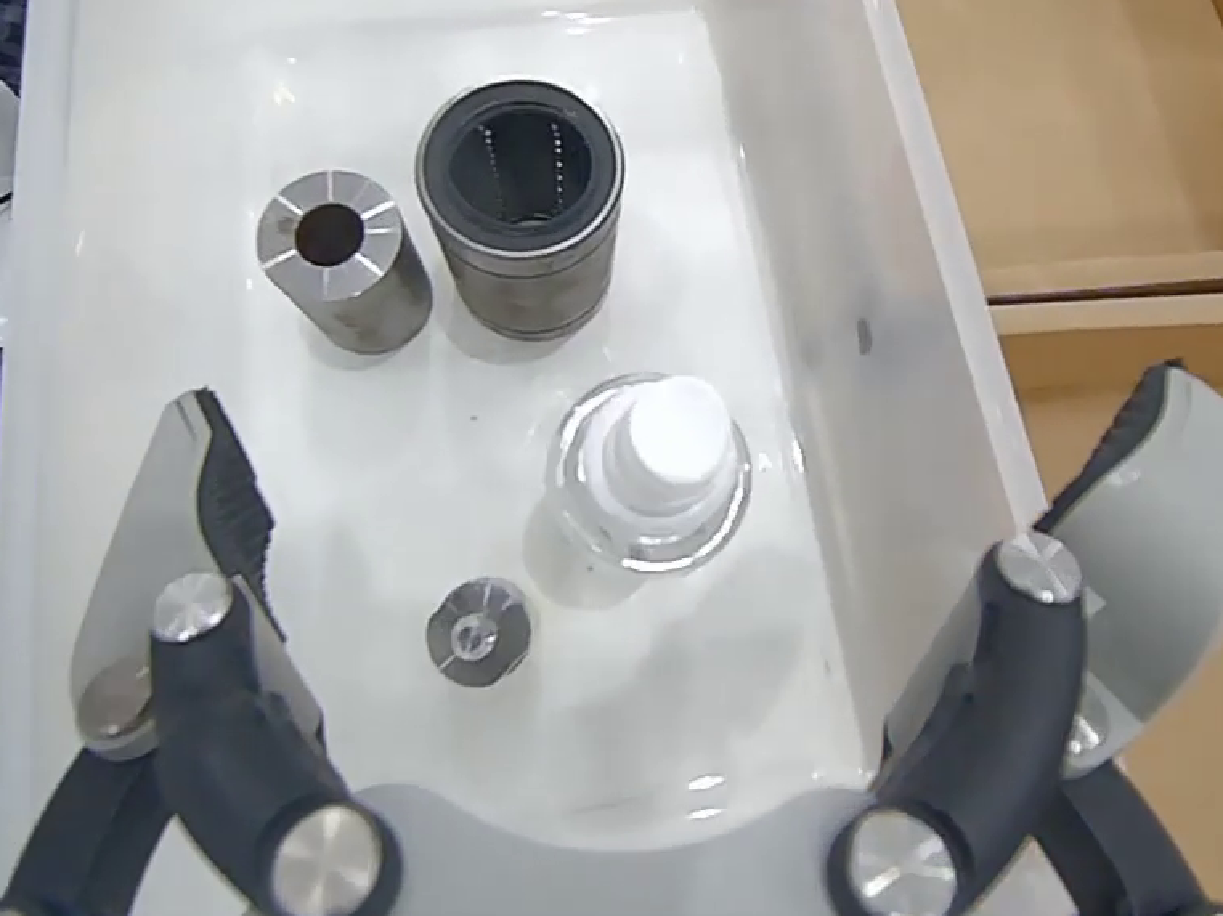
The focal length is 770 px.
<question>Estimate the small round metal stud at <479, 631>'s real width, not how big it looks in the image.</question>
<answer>2.5 cm</answer>
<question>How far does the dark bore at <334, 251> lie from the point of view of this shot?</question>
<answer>21.1 cm</answer>
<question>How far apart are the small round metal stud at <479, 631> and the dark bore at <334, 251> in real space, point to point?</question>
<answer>10.9 cm</answer>
